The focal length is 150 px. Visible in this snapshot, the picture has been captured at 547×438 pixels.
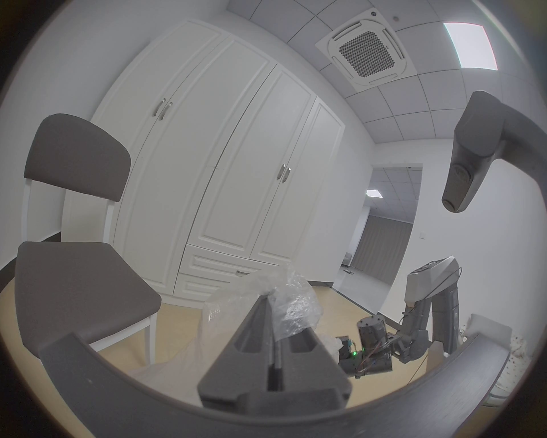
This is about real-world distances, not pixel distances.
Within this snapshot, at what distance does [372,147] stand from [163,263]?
3456 millimetres

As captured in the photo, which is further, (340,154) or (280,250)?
(340,154)

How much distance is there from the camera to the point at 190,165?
671 millimetres

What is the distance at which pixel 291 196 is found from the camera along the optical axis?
1.006 meters

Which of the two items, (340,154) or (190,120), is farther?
(340,154)

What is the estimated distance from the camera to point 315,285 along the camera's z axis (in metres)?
2.229

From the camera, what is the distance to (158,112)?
20.54 inches

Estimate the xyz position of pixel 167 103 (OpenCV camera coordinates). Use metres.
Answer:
(-0.546, -0.596, 0.529)

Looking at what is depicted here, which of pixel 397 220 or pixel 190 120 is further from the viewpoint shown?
pixel 397 220

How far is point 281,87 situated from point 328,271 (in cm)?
247.4

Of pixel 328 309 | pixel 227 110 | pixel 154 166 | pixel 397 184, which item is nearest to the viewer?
pixel 154 166

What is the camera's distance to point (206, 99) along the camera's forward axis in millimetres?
620

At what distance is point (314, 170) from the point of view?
1.058 meters

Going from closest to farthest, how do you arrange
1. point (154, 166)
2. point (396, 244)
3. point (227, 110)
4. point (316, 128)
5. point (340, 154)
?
point (154, 166)
point (227, 110)
point (316, 128)
point (340, 154)
point (396, 244)

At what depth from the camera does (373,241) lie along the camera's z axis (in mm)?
5418

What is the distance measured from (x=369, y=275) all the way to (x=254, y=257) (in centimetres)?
628.3

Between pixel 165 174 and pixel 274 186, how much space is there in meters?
0.632

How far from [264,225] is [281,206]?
16.7cm

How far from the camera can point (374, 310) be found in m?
1.836

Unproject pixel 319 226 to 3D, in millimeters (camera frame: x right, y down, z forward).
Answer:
(636, 97, 1969)

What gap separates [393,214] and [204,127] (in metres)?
6.929

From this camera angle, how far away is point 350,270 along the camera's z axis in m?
5.110

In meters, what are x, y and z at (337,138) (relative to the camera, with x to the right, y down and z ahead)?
(0.550, -0.700, 1.114)
